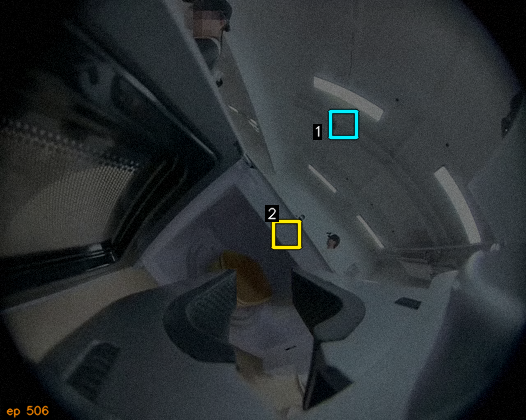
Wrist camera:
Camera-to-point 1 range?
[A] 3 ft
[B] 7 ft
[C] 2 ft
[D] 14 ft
[B] 7 ft
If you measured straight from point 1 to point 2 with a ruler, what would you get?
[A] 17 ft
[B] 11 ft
[B] 11 ft
